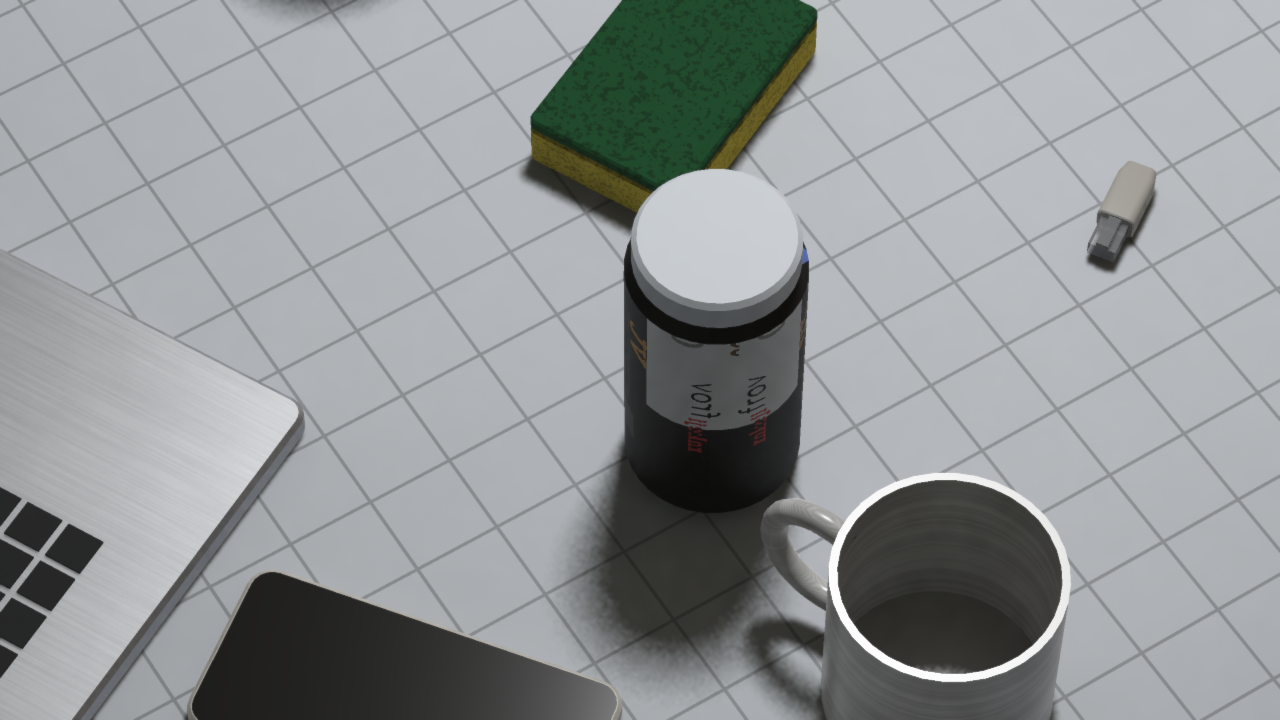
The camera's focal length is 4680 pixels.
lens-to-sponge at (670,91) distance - 1.88 m
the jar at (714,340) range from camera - 1.70 m
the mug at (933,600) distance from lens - 1.78 m
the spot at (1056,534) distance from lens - 1.70 m
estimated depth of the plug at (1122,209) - 1.87 m
